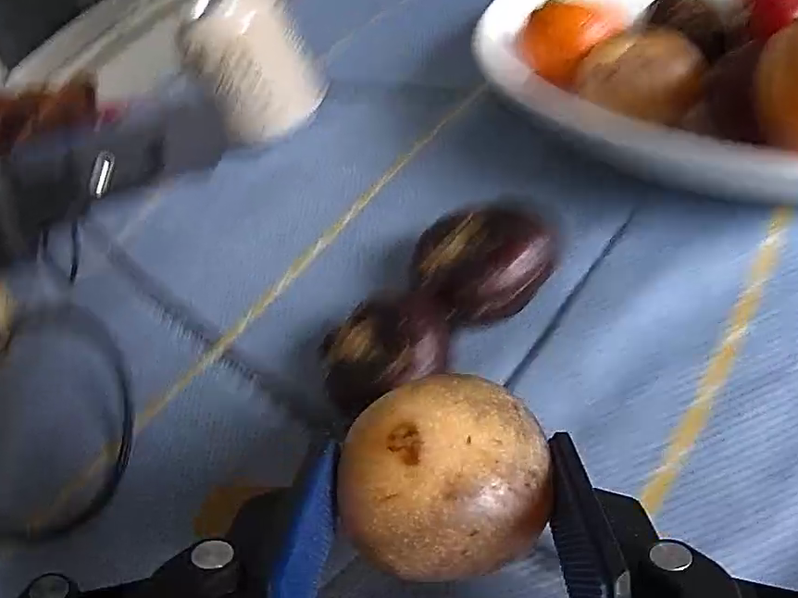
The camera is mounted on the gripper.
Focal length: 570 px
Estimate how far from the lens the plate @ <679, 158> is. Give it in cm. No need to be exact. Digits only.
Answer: 16
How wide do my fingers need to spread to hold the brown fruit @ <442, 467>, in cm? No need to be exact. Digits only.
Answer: 4
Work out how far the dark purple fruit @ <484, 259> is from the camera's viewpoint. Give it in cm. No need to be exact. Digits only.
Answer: 17
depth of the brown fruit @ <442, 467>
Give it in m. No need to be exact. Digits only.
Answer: 0.10
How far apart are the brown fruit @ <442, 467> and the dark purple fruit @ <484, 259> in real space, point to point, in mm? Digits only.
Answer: 81
